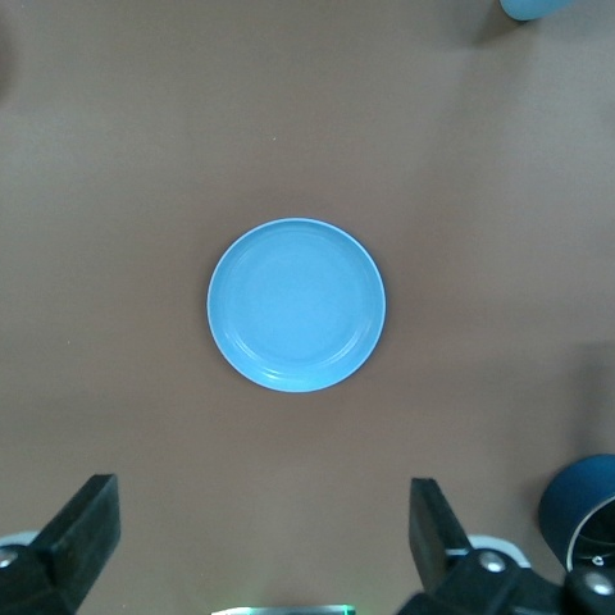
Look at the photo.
EE-frame vertical error the blue plate @ (296, 304) (millimeters; use signs: + is down) ... -18
the blue plate @ (296, 304) offset from gripper (L/R) (millimeters; count left as positive) ... -9
